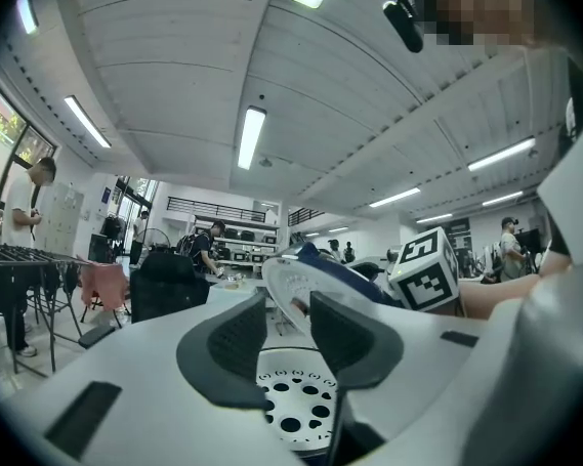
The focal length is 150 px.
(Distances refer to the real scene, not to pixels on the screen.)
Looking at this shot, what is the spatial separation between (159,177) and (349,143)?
13.036 ft

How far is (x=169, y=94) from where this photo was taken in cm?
108.6

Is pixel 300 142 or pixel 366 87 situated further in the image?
pixel 300 142

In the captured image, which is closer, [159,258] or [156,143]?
[159,258]

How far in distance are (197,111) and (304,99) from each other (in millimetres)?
1344

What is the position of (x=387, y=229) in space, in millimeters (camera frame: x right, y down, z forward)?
(3047, -58, 4454)

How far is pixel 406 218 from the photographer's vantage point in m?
4.420

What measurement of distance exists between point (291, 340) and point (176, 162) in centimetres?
381.0

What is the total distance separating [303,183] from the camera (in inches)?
134.70

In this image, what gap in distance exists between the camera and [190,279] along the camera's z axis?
867mm

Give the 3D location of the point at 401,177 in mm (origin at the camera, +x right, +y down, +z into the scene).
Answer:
(2306, -1120, 2721)

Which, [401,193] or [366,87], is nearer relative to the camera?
[366,87]

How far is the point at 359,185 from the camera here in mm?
3270

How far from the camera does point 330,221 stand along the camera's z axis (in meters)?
5.182

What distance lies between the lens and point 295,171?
2910 mm

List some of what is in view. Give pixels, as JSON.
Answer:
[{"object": "perforated plate", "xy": [294, 409]}]

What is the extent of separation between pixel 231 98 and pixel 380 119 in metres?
1.827

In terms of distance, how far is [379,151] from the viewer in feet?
6.169
